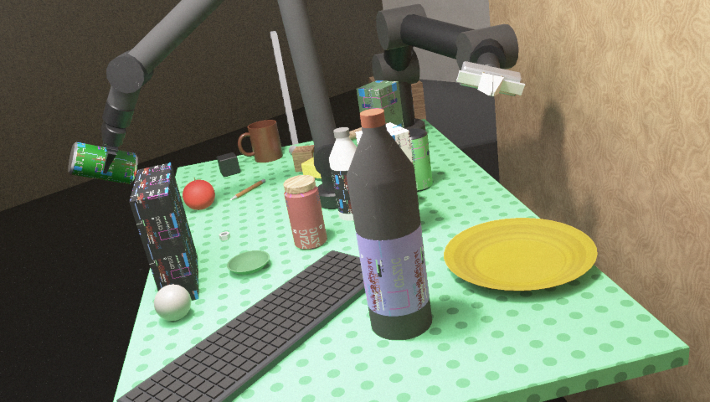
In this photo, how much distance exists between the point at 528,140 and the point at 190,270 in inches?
39.55

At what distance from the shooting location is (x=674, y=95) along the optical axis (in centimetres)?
101.5

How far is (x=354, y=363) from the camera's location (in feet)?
2.66

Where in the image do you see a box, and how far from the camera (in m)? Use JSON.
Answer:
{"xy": [165, 229], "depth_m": 0.967}

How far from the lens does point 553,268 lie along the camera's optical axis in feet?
3.09

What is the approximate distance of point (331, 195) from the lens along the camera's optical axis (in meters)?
1.27

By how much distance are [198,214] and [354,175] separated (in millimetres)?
699

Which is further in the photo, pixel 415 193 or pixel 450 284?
pixel 450 284

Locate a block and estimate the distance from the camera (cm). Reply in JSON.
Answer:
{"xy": [228, 164], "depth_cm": 156.7}

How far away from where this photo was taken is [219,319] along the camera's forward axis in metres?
0.96

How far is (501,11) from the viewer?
1.64 metres

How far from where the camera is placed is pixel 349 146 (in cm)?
117.5

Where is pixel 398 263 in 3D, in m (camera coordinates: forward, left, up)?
(0.793, -0.056, -0.081)

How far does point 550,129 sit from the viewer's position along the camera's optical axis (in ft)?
4.90

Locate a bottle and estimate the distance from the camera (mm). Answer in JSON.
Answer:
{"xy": [388, 233], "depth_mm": 775}

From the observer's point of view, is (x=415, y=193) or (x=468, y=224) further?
(x=468, y=224)

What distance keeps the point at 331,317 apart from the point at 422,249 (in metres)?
0.19

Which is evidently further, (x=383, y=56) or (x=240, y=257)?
(x=383, y=56)

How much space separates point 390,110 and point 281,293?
0.58 m

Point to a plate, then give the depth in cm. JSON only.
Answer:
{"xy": [520, 254], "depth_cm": 99.5}

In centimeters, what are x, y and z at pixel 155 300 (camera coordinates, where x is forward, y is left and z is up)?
(95.3, 31.0, -15.4)
